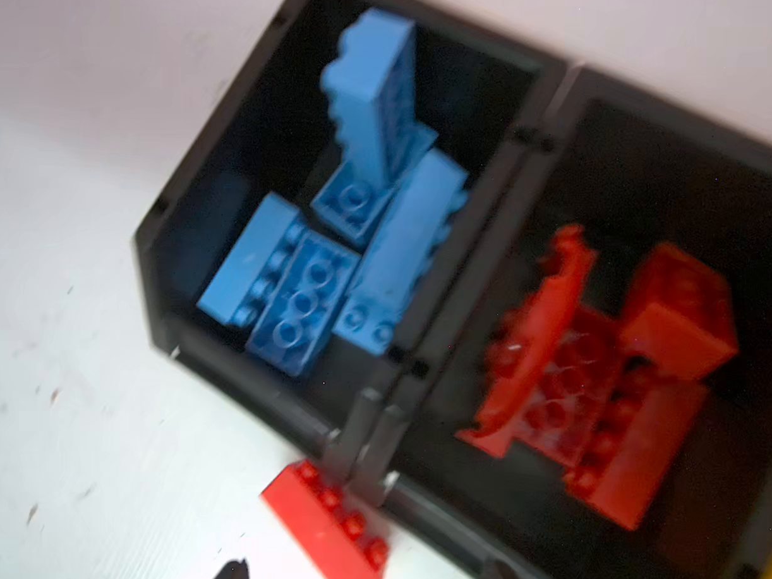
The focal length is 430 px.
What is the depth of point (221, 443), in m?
0.24
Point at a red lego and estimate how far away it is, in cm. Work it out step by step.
Pixel: (326, 528)
Endpoints: (305, 551), (356, 511)
Size in the image = √((356 - 305)² + (551 - 511)²) = 65 px
Actual size ≈ 2.9 cm
Depth = focal length · actual size / size in the image = 430 · 2.9 / 65 = 19.2 cm
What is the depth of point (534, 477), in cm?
21.1
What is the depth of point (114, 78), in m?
0.29
